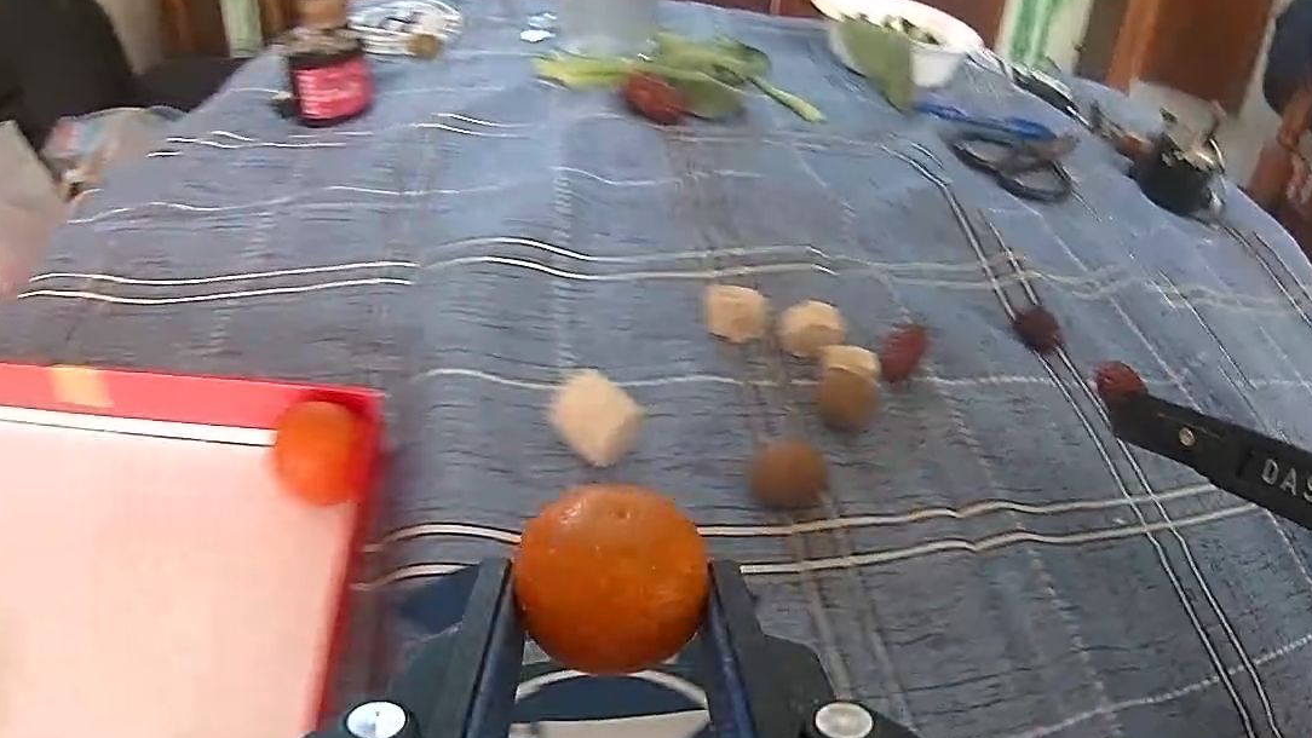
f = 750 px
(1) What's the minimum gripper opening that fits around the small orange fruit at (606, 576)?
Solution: 2.9 centimeters
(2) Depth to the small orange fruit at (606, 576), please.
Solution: 10.6 centimeters
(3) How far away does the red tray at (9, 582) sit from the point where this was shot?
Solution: 18.1 centimeters
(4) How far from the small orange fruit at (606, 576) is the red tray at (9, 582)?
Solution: 21.5 centimeters
